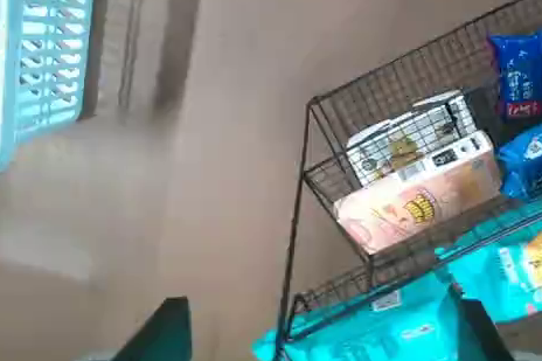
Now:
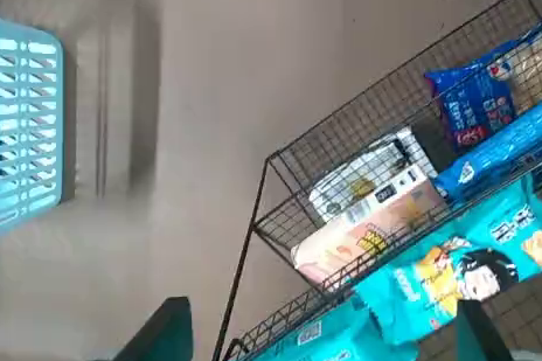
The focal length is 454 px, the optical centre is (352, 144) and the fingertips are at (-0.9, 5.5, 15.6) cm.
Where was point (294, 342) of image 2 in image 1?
[370, 308]
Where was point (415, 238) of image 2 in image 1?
[528, 219]
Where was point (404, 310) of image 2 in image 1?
[499, 290]
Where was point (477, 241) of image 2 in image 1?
out of view
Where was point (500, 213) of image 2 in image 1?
out of view
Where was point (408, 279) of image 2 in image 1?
[513, 260]
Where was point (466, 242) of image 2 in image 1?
out of view
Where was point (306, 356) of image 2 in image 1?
[384, 325]
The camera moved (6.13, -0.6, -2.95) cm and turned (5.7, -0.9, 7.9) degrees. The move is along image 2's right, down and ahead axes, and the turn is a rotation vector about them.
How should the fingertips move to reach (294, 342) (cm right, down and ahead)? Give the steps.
Same point in image 1: (370, 308)
Lens distortion: small
With the camera's turn undone = (370, 308) rotated by (-5.7, 0.9, -7.9) degrees = (405, 356)
Parallax in x = 405 - 294 = 111 px
Pixels from centre = 405 - 352 = 53 px
Depth = (focal length * move right - pixels from centre * move ahead) / parallax = (454 * 6.13 - 53 * (-2.95)) / 111 = (2783.02 - (-156.35)) / 111 = 2939.37 / 111 = 26.5 cm
Right of the camera = (x - centre x) * depth / focal length = (294 - 352) * 26.5 / 454 = -3.4 cm
Down from the camera = (y - centre y) * depth / focal length = (342 - 144) * 26.5 / 454 = 11.6 cm
From the fingertips = (right, down, depth) - fingertips = (-3.4, 11.6, 26.5) - (-0.9, 5.5, 15.6) = (-2.5, 6.1, 10.9) cm
Between the fingers? no
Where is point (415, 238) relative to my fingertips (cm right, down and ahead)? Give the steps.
Same point in image 1: (528, 219)
Lens distortion: small
With the camera's turn undone = (528, 219) rotated by (-5.7, 0.9, -7.9) degrees = (552, 241)
Parallax in x = 552 - 415 = 137 px
Pixels from centre = 552 - 352 = 200 px
Depth = (focal length * move right - pixels from centre * move ahead) / parallax = (454 * 6.13 - 200 * (-2.95)) / 137 = (2783.02 - (-590)) / 137 = 3373.02 / 137 = 24.6 cm
Right of the camera = (x - centre x) * depth / focal length = (415 - 352) * 24.6 / 454 = 3.4 cm
Down from the camera = (y - centre y) * depth / focal length = (238 - 144) * 24.6 / 454 = 5.1 cm
From the fingertips = (right, down, depth) - fingertips = (3.4, 5.1, 24.6) - (-0.9, 5.5, 15.6) = (4.3, -0.4, 9.0) cm
Between the fingers? no
